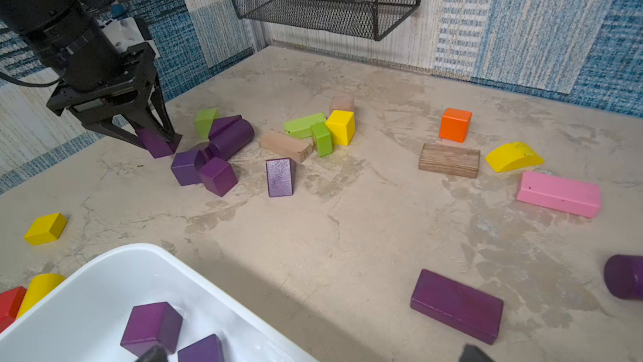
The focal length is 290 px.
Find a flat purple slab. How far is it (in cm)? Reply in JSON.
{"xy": [457, 305], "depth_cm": 21.8}
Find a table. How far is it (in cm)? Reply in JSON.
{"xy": [353, 231], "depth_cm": 29.5}
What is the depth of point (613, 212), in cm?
26.8
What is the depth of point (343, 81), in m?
0.515
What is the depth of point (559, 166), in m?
0.313
